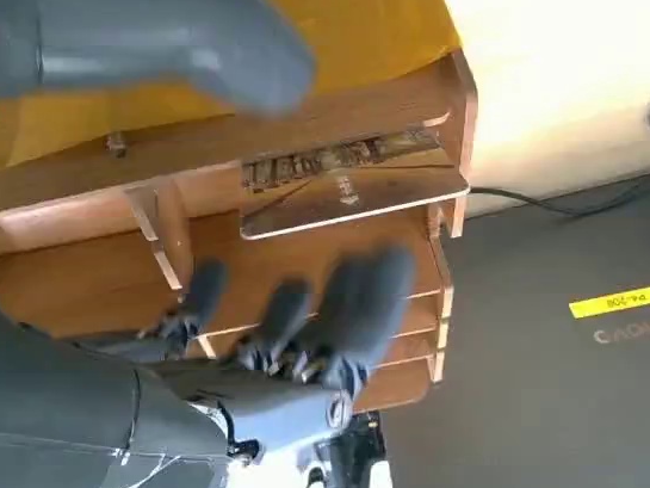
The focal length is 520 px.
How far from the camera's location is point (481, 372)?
1.193ft

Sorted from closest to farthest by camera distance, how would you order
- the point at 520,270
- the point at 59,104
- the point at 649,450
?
1. the point at 59,104
2. the point at 649,450
3. the point at 520,270

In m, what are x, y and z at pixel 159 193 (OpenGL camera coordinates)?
(-0.059, 0.018, -0.183)

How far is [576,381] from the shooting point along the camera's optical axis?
345mm

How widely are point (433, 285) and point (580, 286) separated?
0.732 ft

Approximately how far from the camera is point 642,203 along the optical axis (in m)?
0.42

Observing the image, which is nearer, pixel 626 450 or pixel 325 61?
pixel 325 61

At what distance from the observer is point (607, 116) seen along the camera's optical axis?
0.34 metres

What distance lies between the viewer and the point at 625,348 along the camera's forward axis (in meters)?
0.35

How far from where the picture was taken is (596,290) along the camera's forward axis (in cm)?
38.3

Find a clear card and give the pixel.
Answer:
[347, 190]

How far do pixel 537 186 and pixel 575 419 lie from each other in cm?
18.1

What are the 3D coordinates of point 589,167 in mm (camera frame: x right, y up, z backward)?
(204, 59, -408)

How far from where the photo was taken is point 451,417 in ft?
1.14

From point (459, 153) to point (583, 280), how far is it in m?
0.28

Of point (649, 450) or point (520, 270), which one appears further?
point (520, 270)

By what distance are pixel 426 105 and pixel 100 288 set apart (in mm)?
161

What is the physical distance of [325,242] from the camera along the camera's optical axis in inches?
9.05

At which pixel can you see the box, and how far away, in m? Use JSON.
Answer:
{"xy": [273, 249], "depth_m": 0.230}
